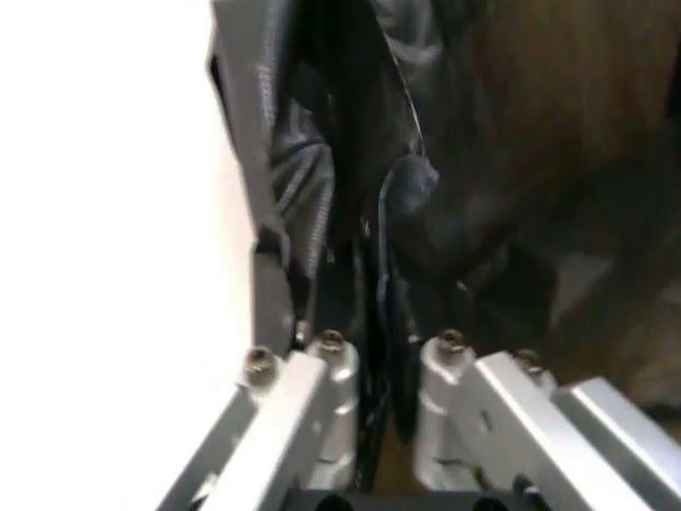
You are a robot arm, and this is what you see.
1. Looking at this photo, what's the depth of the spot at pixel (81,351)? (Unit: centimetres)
17.4 cm
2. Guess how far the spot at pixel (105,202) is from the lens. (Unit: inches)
6.3 in
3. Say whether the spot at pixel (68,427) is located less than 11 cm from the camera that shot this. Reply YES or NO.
NO
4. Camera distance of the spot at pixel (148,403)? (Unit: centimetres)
20.8 cm
